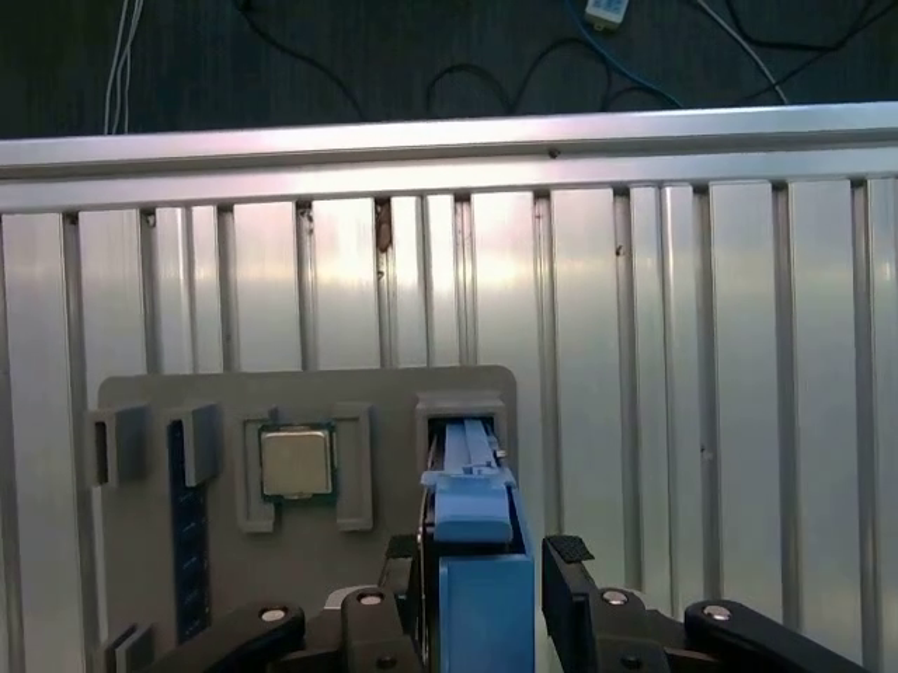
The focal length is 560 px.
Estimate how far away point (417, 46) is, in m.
1.10
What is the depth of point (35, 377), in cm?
28.1
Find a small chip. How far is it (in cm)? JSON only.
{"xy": [295, 452], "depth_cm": 25.9}
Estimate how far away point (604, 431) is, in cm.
27.9
